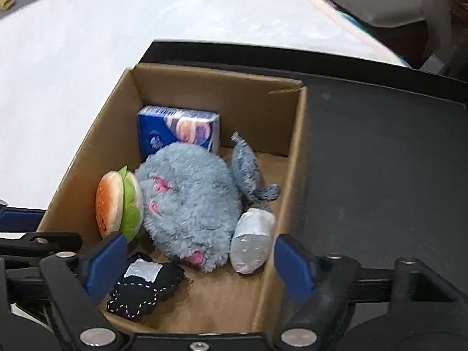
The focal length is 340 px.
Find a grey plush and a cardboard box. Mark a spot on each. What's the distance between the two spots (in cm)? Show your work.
Grey plush: at (189, 190), depth ≈ 24.6 cm
Cardboard box: at (268, 109), depth ≈ 28.0 cm
Offset across the image ≈ 9.1 cm
Depth offset = 28.0 − 24.6 = 3.4 cm
Total distance = √(offset across the image² + depth offset²) = √(9.1² + 3.4²) = 9.7 cm
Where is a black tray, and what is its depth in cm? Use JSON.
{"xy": [403, 171], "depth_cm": 30.1}
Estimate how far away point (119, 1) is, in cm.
58.2
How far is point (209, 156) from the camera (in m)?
0.266
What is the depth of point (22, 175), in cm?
37.3
